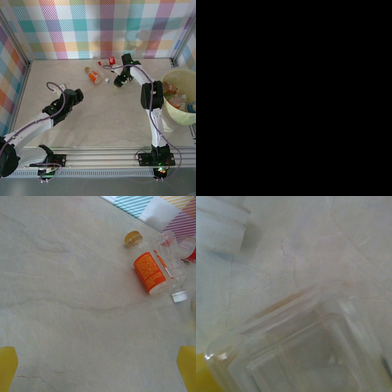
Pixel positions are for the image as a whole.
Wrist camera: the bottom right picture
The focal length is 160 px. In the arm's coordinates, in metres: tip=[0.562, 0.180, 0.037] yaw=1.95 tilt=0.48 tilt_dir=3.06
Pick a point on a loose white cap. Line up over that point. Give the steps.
Loose white cap: pixel (215, 224)
Going straight down, the gripper lands at: (312, 345)
Error right in the picture ≈ -0.047 m
Error up in the picture ≈ 0.067 m
Picture right, in the arm's axes = (cos(yaw), sin(yaw)) = (cos(1.95), sin(1.95)) = (-0.370, 0.929)
Picture up, in the arm's axes = (-sin(yaw), cos(yaw)) = (-0.929, -0.370)
Move = error right · picture right + error up · picture up = -0.047 · (-0.370, 0.929) + 0.067 · (-0.929, -0.370) = (-0.045, -0.068) m
Target = tip + move = (0.562, 0.180) + (-0.045, -0.068) = (0.517, 0.112) m
Distance to move = √((-0.045)² + (-0.068)²) = 0.082 m
Lined up before moving (within 0.02 m)? 0.082 ≥ 0.02, so no
